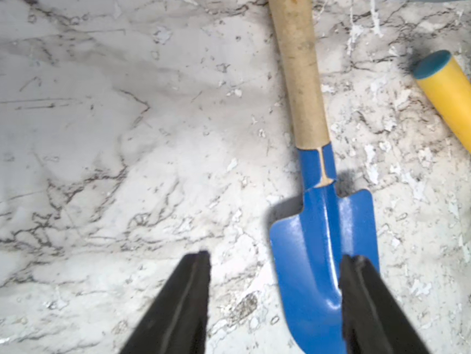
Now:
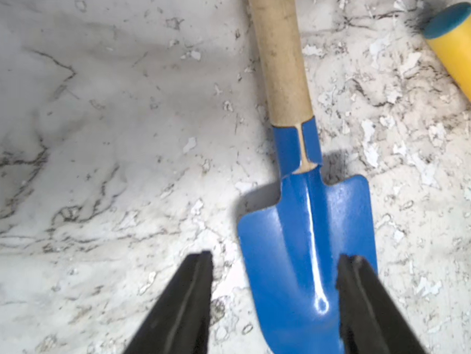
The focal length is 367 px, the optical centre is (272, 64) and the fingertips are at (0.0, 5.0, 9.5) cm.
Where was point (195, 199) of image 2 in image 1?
[236, 209]
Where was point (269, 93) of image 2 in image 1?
[296, 123]
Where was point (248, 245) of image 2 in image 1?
[276, 248]
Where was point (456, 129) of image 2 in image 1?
[440, 153]
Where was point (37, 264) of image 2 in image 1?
[115, 260]
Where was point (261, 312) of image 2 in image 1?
[286, 306]
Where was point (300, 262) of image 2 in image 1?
[318, 263]
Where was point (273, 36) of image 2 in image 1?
[300, 78]
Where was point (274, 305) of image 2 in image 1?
[298, 300]
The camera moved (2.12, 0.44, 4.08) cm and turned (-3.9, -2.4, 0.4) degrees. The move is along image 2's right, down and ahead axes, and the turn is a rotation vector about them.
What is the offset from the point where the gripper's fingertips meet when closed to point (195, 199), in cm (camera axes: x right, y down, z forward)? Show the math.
Same point in image 1: (236, 209)
Lens distortion: small
Without the rotation = (236, 209) rotated by (3.9, 2.4, -0.4) degrees = (253, 181)
Shift in x = 253 - 195 = 58 px
Pixels from centre = 253 - 272 = -19 px
Depth = (focal length * move right - pixels from centre * move ahead) / shift = (367 * 2.12 - (-19) * 4.08) / 58 = (778.04 - (-77.52)) / 58 = 855.56 / 58 = 14.8 cm
Right of the camera: about -3.1 cm
Down from the camera: about 5.1 cm
Offset = (right, down, depth) - fingertips = (-3.1, 5.1, 14.8) - (0.0, 5.0, 9.5) = (-3.1, 0.1, 5.3) cm
If I closed now, would that point be between the fingertips? no
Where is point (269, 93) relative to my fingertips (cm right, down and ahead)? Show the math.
Same point in image 1: (296, 123)
Lens distortion: small
Without the rotation = (296, 123) rotated by (3.9, 2.4, -0.4) degrees = (312, 98)
Shift in x = 312 - 269 = 43 px
Pixels from centre = 312 - 272 = 40 px
Depth = (focal length * move right - pixels from centre * move ahead) / shift = (367 * 2.12 - 40 * 4.08) / 43 = (778.04 - 163.2) / 43 = 614.84 / 43 = 14.3 cm
Right of the camera = (x - centre x) * depth / focal length = (269 - 272) * 14.3 / 367 = -0.1 cm
Down from the camera = (y - centre y) * depth / focal length = (93 - 64) * 14.3 / 367 = 1.1 cm
Offset = (right, down, depth) - fingertips = (-0.1, 1.1, 14.3) - (0.0, 5.0, 9.5) = (-0.1, -3.9, 4.8) cm
If I closed now, would that point be between the fingertips? no
